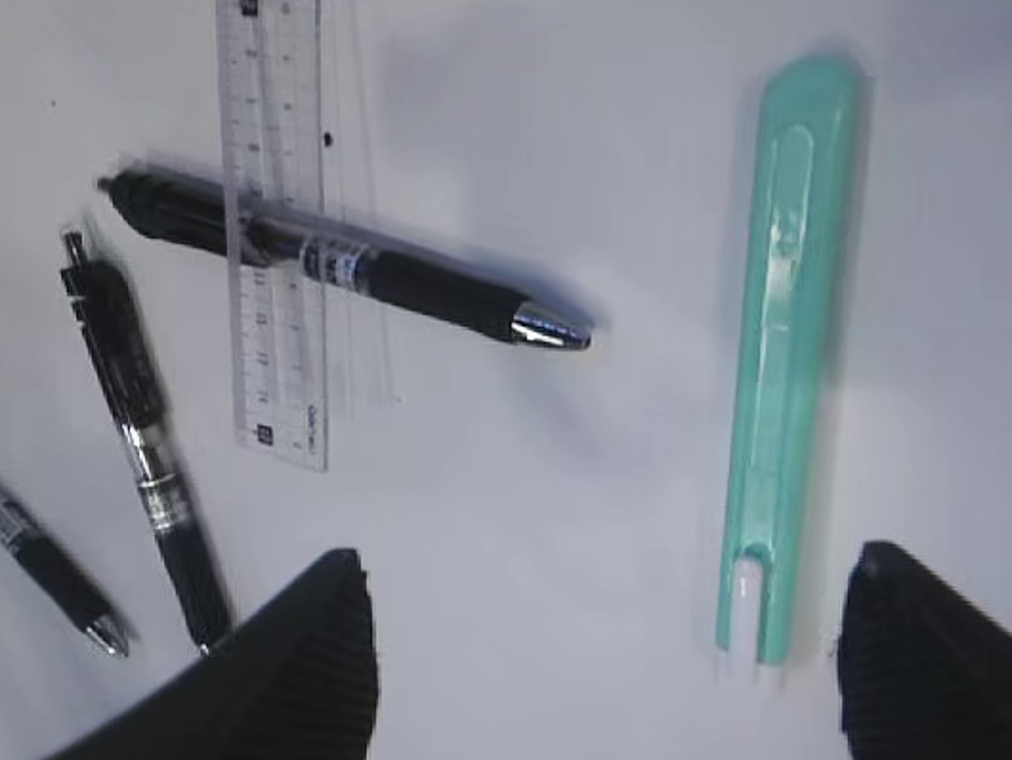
Prompt: Depth estimate for the mint-green knife at (789, 348), please.
Response: Approximately 17.3cm.

Prompt: the mint-green knife at (789, 348), width
Response: Approximately 1.8cm.

Prompt: What's the end-to-end length of the mint-green knife at (789, 348)?
Response: Approximately 9.8cm.

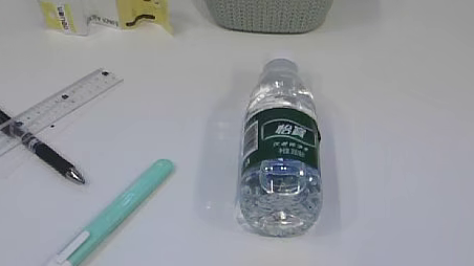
Prompt: Depth estimate for the bottle at (282, 150), please.
Response: Approximately 36.7cm.

Prompt: the bottle at (282, 150), width
Response: Approximately 5.9cm.

